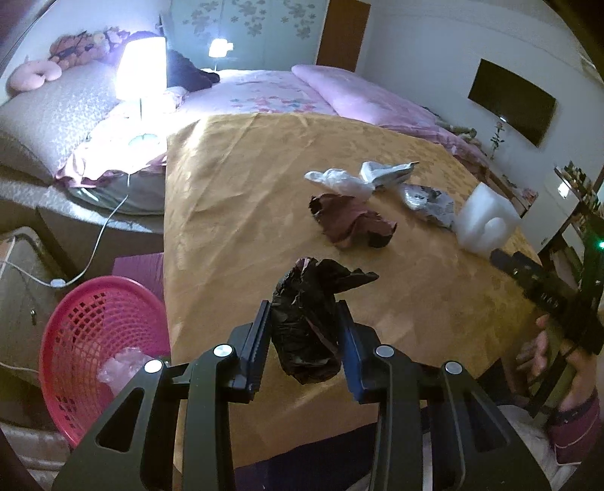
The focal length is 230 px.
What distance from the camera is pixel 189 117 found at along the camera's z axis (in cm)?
71.3

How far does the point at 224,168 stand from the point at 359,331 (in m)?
0.23

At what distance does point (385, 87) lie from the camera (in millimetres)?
2770

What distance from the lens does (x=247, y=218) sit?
0.20 metres

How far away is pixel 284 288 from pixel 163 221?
2.127 feet

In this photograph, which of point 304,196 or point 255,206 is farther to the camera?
point 304,196

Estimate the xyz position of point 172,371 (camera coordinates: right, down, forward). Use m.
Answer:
(-0.048, 0.045, 0.069)

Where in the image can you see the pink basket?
[76,332]

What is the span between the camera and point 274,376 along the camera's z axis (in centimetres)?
12.5

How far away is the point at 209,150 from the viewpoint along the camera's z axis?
26.9 centimetres

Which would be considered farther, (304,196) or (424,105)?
(424,105)

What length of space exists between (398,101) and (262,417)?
57.14 inches

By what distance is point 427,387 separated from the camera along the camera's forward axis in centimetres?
6.1

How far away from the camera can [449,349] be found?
0.499 ft

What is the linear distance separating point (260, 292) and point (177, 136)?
1.116ft

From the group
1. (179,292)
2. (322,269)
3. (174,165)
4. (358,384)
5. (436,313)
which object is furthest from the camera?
(174,165)

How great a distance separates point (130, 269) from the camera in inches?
15.41

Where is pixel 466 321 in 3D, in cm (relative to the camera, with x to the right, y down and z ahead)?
(15.6, 6.6, 17.3)
